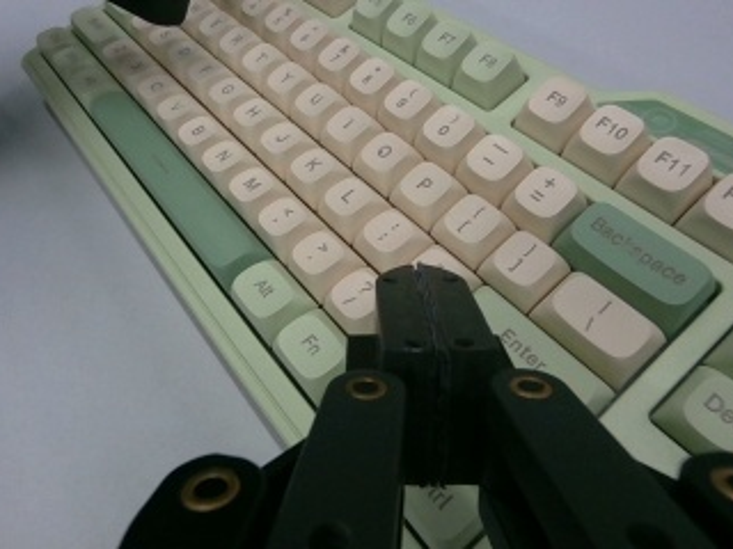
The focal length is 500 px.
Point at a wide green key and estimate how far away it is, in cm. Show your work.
Pixel: (610, 248)
Edges: (617, 291), (657, 235)
Apparent size = √((657 − 617)² + (291 − 235)²) = 69 px
Real size ≈ 1.7 cm
Distance = focal length × real size ÷ apparent size = 500 × 1.7 ÷ 69 = 12.3 cm
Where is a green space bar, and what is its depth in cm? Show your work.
Pixel: (216, 234)
Edges: (156, 200), (193, 170)
Apparent size = √((193 − 156)² + (200 − 170)²) = 48 px
Real size ≈ 1.6 cm
Distance = focal length × real size ÷ apparent size = 500 × 1.6 ÷ 48 = 16.7 cm
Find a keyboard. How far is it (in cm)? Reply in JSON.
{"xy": [324, 142], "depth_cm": 17.2}
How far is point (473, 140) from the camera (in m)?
0.152
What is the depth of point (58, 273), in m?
0.196
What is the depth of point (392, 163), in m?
0.155
